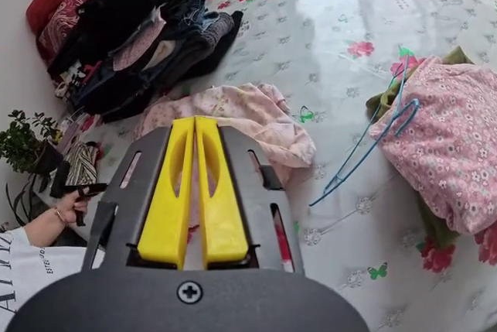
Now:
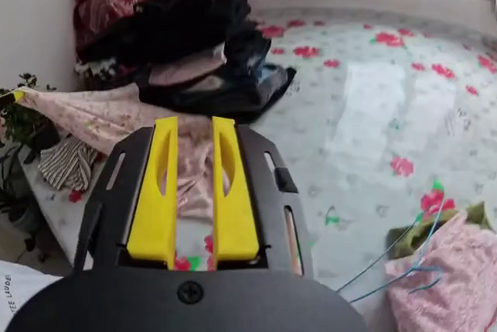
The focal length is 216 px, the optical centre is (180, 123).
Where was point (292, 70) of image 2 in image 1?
[238, 14]
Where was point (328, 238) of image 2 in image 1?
[308, 133]
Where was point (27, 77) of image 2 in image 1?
[15, 113]
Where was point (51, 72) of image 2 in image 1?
[35, 102]
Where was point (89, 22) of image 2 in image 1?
[52, 46]
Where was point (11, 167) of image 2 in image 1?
[30, 201]
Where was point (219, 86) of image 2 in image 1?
[172, 49]
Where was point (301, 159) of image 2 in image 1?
[264, 78]
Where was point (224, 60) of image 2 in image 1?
[163, 22]
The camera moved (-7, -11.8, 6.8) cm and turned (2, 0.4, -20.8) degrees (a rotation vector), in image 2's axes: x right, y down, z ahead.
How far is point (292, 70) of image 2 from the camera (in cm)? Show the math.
Same point in image 1: (238, 14)
Lens distortion: too large to triangulate
Depth ≈ 85.2 cm
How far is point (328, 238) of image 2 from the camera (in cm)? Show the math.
Same point in image 1: (308, 133)
Lens distortion: too large to triangulate
Depth ≈ 38.1 cm
